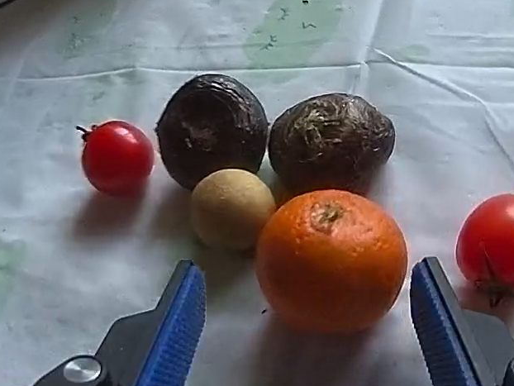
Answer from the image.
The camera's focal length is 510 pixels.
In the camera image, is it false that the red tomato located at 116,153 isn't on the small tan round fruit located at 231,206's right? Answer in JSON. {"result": "no"}
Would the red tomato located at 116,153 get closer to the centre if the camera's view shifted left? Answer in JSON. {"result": "yes"}
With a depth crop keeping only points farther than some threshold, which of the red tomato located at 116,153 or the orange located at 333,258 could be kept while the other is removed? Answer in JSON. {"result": "the red tomato"}
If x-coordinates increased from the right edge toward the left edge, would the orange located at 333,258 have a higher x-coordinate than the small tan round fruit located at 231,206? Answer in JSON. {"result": "no"}
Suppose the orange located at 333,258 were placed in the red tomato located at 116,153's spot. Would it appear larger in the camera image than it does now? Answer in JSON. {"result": "no"}
